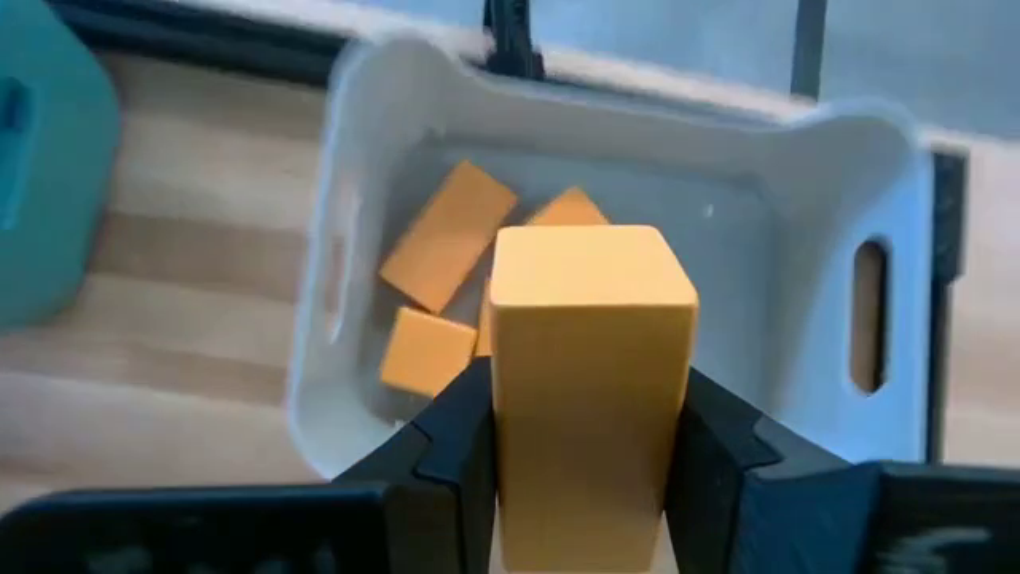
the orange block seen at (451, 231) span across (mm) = 30
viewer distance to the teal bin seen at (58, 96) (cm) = 18.1
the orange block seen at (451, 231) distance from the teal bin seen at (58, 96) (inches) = 5.8
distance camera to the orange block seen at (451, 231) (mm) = 221
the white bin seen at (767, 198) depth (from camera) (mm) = 246
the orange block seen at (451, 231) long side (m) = 0.061
